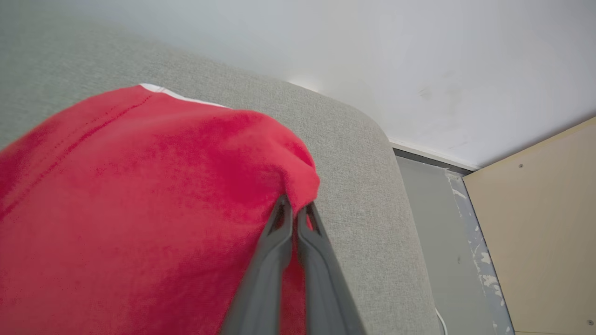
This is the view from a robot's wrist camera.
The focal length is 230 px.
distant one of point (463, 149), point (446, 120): point (463, 149)
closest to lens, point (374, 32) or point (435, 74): point (374, 32)
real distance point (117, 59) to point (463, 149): 1020 millimeters
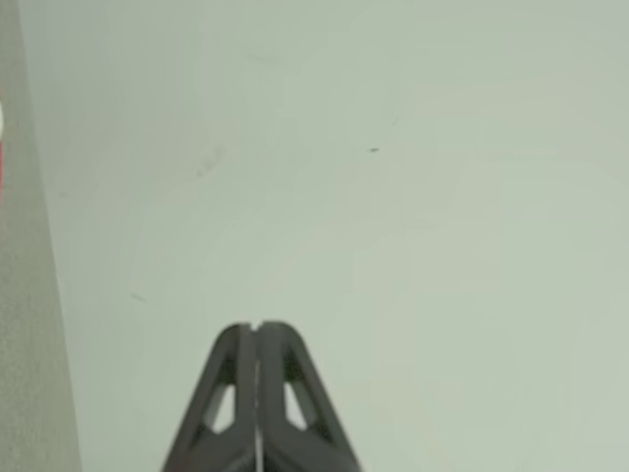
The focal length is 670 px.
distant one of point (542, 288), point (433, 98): point (542, 288)
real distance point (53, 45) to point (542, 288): 546 millimeters
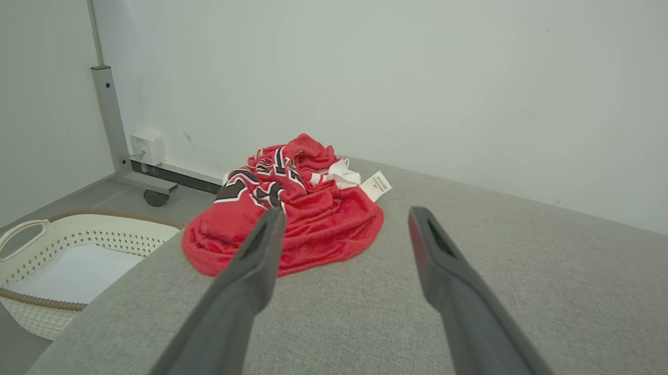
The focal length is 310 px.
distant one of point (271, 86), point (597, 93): point (271, 86)
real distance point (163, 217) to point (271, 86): 464 millimeters
